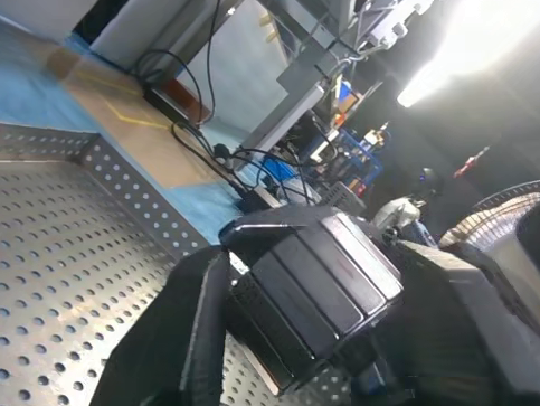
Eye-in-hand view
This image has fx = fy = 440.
What's the camera's distance to the spot at pixel (294, 298)?
[A] 9.3 centimetres [B] 18.4 centimetres
[A] 9.3 centimetres
Quick one: depth of the spot at pixel (310, 242)?
[A] 3.7 centimetres [B] 6.1 centimetres [C] 10.0 centimetres
[C] 10.0 centimetres
Let me know whether the spot at pixel (287, 11) is farther from the camera than 60 centimetres.
[A] No [B] Yes
[B] Yes
I'd like the distance from the camera to the spot at pixel (85, 201).
[A] 6.7 centimetres [B] 12.1 centimetres [C] 39.5 centimetres [D] 21.9 centimetres
[C] 39.5 centimetres
